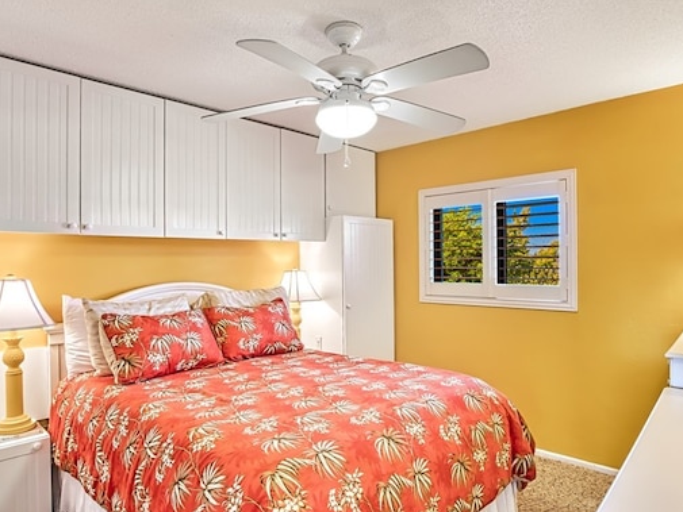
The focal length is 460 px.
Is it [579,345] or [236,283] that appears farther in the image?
[236,283]

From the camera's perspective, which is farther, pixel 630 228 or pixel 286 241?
pixel 286 241

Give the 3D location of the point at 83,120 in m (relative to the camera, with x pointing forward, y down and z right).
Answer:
(2.74, -0.78, -1.49)

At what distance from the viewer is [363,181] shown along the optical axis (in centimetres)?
437

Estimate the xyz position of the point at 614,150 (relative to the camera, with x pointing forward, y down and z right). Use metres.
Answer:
(3.03, -0.70, 1.82)

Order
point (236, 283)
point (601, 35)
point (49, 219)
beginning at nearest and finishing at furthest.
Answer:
point (601, 35)
point (49, 219)
point (236, 283)

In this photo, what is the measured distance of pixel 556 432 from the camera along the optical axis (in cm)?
327

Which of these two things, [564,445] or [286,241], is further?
[286,241]

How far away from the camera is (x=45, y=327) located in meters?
2.49

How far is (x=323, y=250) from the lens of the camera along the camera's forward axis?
4.02 meters

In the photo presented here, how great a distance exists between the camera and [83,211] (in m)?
2.72

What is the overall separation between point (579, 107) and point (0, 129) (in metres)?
3.49

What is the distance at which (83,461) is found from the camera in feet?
6.94

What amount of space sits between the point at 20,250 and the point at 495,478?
2821 millimetres

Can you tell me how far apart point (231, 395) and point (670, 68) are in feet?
9.49

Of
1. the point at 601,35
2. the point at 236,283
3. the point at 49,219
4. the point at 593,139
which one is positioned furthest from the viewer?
the point at 236,283

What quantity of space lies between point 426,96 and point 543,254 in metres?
1.43

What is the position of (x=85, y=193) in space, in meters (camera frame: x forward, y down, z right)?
(2.74, -0.36, -1.48)

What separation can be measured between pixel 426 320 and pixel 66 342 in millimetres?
2697

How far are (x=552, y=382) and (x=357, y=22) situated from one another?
2.73 meters

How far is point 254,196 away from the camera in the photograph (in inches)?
140

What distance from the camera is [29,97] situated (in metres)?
2.55

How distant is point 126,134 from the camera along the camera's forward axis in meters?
2.91
